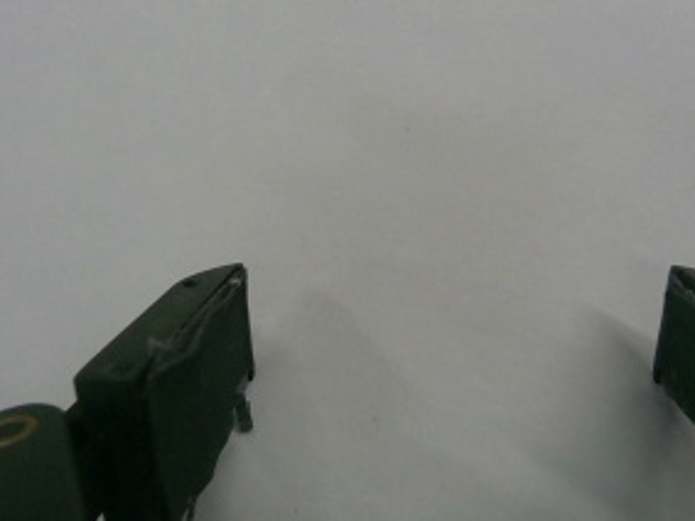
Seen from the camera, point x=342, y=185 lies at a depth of 0.129 m.
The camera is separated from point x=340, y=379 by 0.105 m.
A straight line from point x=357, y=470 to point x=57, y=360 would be 0.063 m long.
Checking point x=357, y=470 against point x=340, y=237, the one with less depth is point x=357, y=470.
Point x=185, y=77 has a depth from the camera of 0.150 m.
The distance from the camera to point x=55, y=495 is 0.052 m.
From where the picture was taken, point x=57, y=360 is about 0.112 m away.
